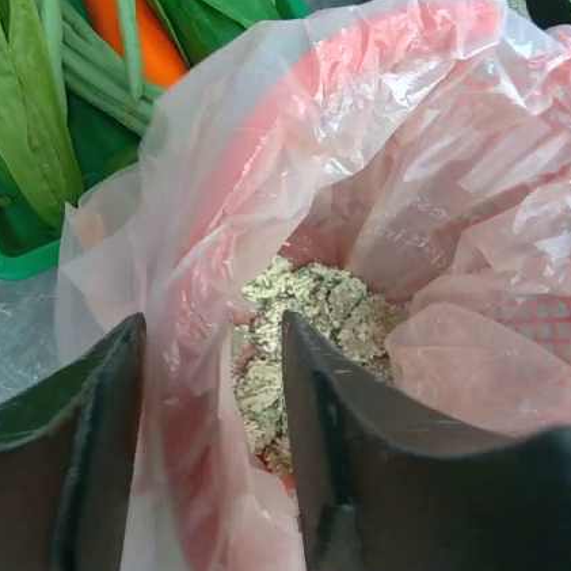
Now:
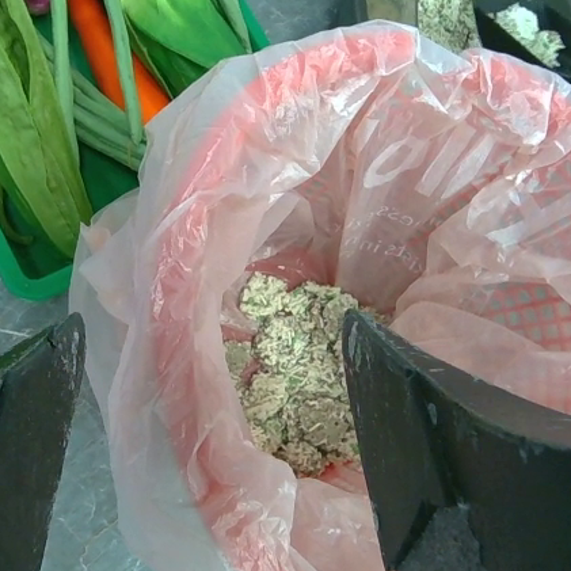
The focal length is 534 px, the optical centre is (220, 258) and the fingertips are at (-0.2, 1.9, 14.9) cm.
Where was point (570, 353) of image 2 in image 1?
out of view
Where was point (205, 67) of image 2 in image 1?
[223, 14]
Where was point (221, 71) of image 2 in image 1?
[263, 42]
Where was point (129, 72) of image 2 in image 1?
[131, 12]
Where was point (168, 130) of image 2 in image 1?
[190, 117]
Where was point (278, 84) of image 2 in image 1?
[334, 66]
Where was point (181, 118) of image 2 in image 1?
[207, 103]
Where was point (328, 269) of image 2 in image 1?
[339, 250]
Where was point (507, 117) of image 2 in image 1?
out of view
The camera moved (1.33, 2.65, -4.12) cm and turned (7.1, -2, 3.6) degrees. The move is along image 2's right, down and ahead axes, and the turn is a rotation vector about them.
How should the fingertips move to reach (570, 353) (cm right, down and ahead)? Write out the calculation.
In image 1: out of view, so can't triangulate
Depth ~ 25.8 cm
Right of the camera ~ 17.2 cm
Down from the camera ~ 4.6 cm
Offset = (right, down, depth) - fingertips = (17.2, 4.6, 25.8) - (-0.2, 1.9, 14.9) = (17.4, 2.7, 10.9) cm
Between the fingers? no
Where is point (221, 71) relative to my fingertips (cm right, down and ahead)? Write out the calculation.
In image 1: (263, 42)
Lens distortion: small
With the camera's turn undone = (263, 42) rotated by (-7.1, 2, -3.6) degrees = (269, 112)
Parallax in x = 269 - 221 = 48 px
Pixels from centre = 269 - 220 = 49 px
Depth = (focal length * move right - pixels from centre * move ahead) / parallax = (534 * 1.33 - 49 * (-4.12)) / 48 = (710.22 - (-201.88)) / 48 = 912.1 / 48 = 19.0 cm
Right of the camera = (x - centre x) * depth / focal length = (221 - 220) * 19.0 / 534 = 0.0 cm
Down from the camera = (y - centre y) * depth / focal length = (71 - 258) * 19.0 / 534 = -6.7 cm
Offset = (right, down, depth) - fingertips = (0.0, -6.7, 19.0) - (-0.2, 1.9, 14.9) = (0.2, -8.6, 4.1) cm
Between the fingers? no
